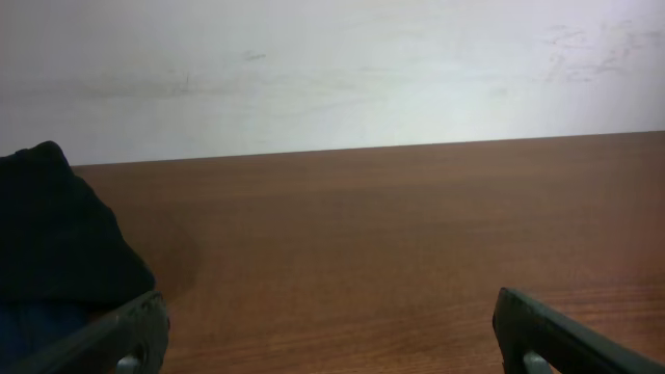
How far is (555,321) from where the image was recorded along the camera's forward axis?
0.071m

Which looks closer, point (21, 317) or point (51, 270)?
point (21, 317)

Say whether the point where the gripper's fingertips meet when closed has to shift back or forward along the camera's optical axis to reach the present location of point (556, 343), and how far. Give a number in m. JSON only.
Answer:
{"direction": "back", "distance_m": 0.026}

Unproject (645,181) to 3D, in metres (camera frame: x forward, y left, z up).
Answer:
(0.527, -0.491, 0.010)

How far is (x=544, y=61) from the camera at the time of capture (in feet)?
2.025

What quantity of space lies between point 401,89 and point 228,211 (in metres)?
0.366

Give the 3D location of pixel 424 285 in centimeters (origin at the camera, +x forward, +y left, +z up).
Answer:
(33.7, -9.0, -9.8)

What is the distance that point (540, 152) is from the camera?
24.60 inches

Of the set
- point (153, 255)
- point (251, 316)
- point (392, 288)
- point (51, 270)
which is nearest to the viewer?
point (51, 270)

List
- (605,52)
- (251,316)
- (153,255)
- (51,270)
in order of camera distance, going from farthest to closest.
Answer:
(605,52) > (153,255) > (251,316) > (51,270)

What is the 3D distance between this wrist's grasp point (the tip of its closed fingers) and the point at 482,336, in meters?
0.247

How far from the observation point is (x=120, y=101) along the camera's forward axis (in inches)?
21.26

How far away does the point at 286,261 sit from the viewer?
36.9 cm

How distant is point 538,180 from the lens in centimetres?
53.2

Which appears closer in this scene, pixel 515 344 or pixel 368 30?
pixel 515 344

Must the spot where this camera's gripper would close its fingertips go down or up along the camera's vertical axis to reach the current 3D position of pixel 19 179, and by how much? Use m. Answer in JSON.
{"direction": "up", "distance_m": 0.042}

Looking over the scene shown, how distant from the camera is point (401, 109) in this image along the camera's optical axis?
2.032ft

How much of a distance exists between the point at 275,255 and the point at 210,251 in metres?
0.076

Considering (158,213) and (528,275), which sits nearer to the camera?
(528,275)

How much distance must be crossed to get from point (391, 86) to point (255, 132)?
255 mm

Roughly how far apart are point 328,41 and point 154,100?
0.988 ft

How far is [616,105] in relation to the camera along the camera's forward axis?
0.675 metres

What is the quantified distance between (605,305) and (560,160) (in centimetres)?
35.4

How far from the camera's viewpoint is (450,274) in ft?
1.150

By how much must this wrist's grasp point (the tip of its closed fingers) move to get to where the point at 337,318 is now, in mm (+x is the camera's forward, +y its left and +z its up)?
(208, -3, -84)

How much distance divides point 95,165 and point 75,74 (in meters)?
0.152

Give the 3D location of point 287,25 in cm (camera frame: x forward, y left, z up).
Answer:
(53.1, 7.4, 25.6)
